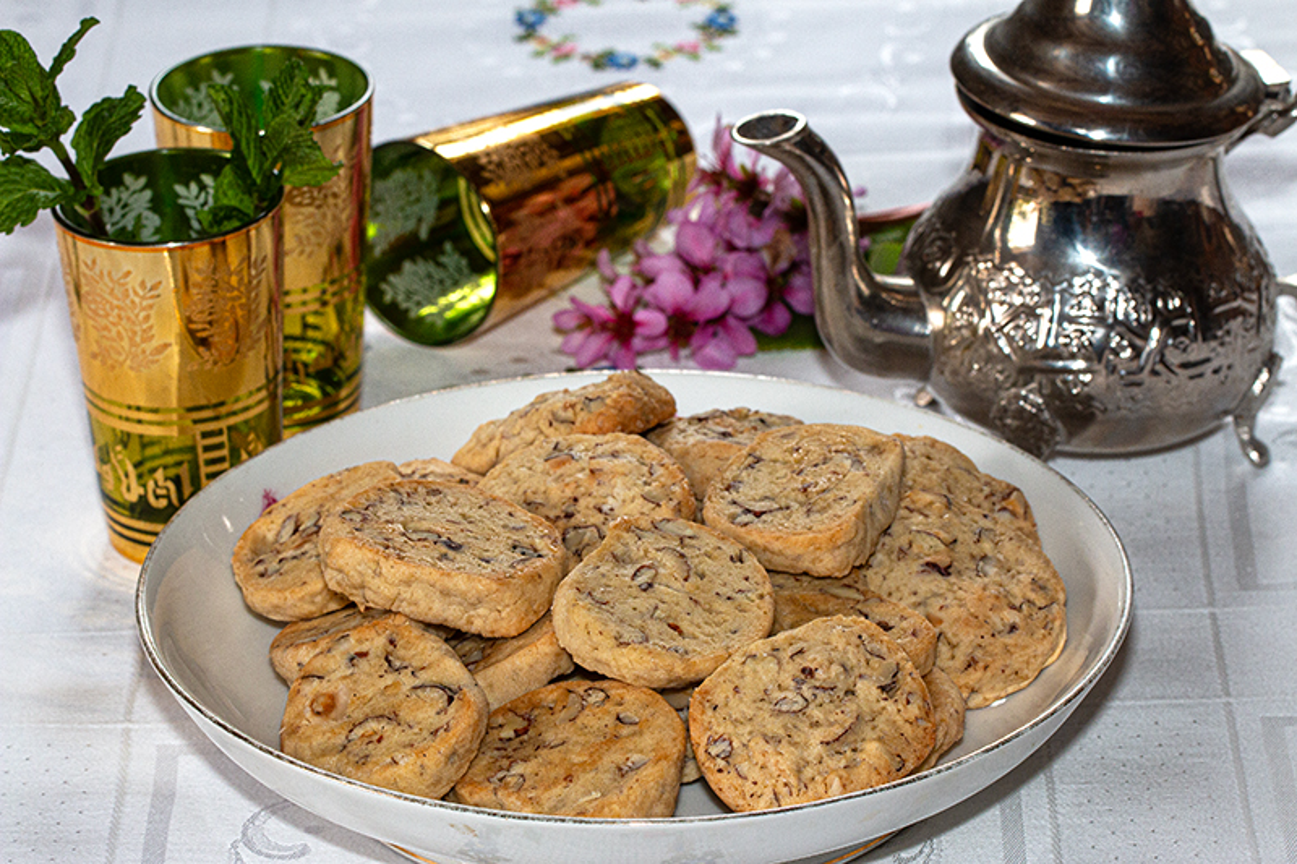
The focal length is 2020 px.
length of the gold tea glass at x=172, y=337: 10.2 cm
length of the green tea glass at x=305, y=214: 10.7 cm
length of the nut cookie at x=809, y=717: 4.9 cm
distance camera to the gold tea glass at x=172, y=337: 49.6 cm
